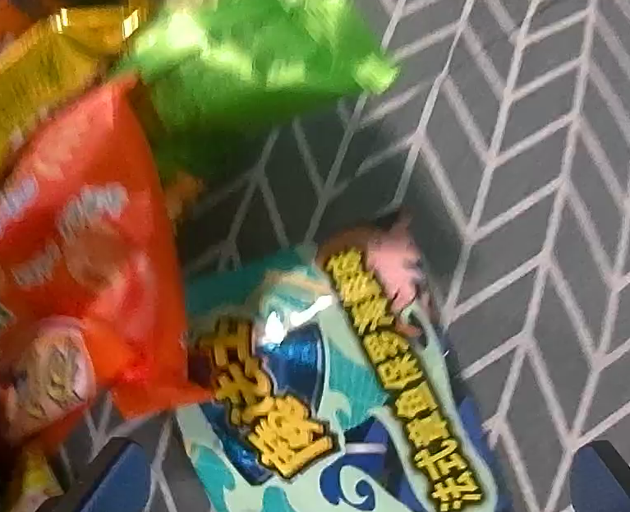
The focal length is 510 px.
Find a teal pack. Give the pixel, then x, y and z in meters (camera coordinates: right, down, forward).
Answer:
(374, 471), at (0.022, 0.082, 0.181)

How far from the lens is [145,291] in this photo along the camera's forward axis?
0.508 feet

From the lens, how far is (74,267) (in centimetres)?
15.7

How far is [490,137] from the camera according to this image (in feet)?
0.69

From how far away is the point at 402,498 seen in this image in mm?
178

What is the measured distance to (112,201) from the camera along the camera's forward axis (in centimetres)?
14.7

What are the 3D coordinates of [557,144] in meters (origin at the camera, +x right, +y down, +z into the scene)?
(0.106, -0.052, 0.204)

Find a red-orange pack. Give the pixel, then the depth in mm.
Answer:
[79,265], 157 mm

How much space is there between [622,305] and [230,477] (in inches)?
6.99

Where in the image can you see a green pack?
(251, 43)

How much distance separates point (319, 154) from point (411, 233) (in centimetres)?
5.5

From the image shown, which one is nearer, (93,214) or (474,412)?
(93,214)

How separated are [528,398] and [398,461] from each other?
57 mm

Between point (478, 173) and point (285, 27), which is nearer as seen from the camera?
point (285, 27)

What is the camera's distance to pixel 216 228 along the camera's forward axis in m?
0.22

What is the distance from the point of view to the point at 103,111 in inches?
5.52

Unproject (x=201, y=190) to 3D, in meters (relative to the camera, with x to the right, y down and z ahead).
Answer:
(-0.052, -0.030, 0.228)

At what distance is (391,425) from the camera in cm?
18.5

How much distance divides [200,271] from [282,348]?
0.175ft

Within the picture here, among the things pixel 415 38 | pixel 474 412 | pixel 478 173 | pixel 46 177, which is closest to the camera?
pixel 46 177
